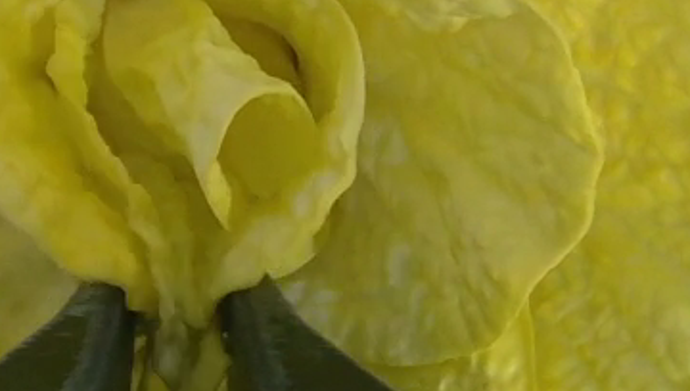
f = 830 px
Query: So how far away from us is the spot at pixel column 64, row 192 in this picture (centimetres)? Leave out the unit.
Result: 11.0
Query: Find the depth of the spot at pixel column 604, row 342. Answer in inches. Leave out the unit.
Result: 4.9
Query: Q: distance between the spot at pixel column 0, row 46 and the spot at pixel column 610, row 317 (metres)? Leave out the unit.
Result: 0.091
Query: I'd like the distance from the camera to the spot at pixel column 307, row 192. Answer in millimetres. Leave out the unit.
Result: 117
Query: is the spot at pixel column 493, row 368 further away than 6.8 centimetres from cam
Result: yep
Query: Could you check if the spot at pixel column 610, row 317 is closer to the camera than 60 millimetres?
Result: nope
